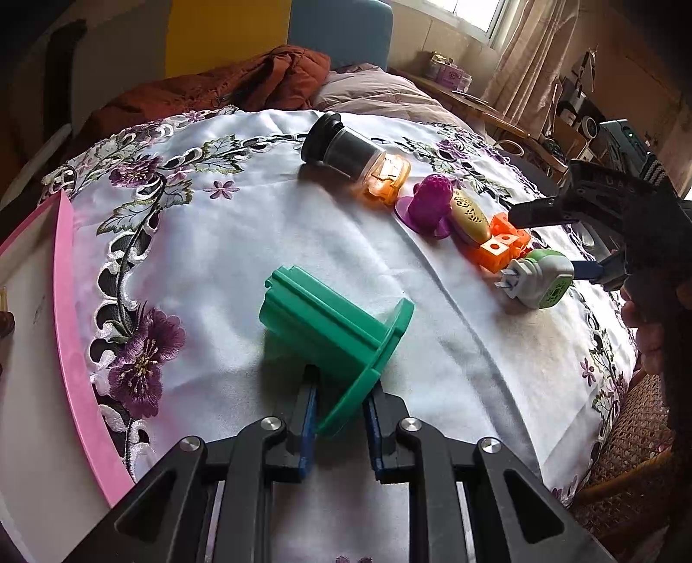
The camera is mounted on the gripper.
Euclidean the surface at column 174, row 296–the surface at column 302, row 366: 3 inches
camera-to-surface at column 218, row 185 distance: 7 inches
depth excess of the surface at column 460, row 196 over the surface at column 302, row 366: 4 inches
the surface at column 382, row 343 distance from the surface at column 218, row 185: 7 inches
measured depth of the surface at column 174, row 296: 5 inches
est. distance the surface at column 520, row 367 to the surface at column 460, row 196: 6 inches
